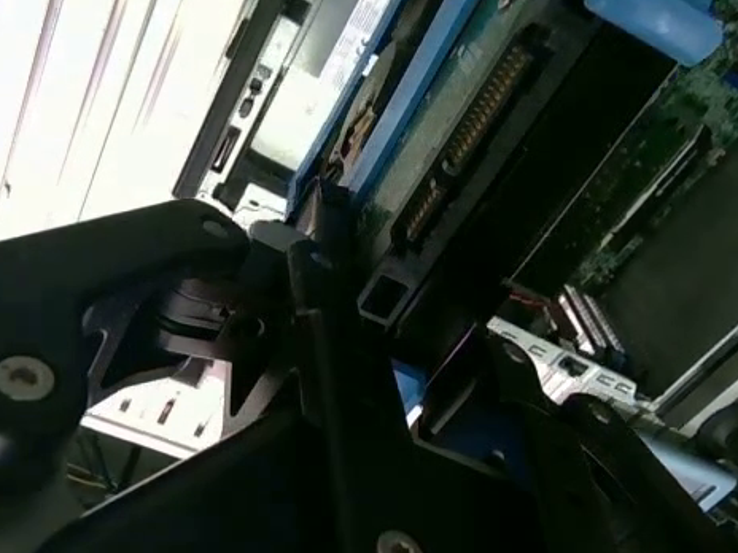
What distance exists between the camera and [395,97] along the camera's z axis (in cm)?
14.9

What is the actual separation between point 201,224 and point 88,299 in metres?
0.030

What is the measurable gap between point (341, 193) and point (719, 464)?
0.694m

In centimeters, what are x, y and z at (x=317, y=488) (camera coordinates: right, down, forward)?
(-0.6, 2.5, 7.2)

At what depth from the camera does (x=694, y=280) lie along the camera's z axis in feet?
1.494

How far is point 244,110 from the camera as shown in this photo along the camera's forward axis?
0.302m

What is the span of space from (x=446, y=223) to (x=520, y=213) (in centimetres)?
1.3

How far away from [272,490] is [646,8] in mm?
83

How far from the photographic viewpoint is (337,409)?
7.9 cm

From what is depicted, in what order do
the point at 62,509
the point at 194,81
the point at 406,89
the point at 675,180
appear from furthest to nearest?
the point at 675,180
the point at 194,81
the point at 406,89
the point at 62,509

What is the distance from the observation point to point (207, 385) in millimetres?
622

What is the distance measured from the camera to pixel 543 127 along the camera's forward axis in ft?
0.345

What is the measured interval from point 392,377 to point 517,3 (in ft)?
0.225

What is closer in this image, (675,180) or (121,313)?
(121,313)

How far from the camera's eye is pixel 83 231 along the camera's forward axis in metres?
0.091

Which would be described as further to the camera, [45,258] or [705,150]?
[705,150]

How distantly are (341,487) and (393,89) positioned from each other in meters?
0.123

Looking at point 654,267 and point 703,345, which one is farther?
point 654,267

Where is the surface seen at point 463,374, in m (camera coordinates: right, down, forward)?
(0.018, 0.019, 0.125)

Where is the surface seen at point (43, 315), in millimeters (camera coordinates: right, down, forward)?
(-39, 5, 74)

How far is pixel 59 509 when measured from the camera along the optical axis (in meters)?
0.064

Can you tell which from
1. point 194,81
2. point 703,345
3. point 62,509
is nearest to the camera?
point 62,509

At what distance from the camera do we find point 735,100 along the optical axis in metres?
0.469
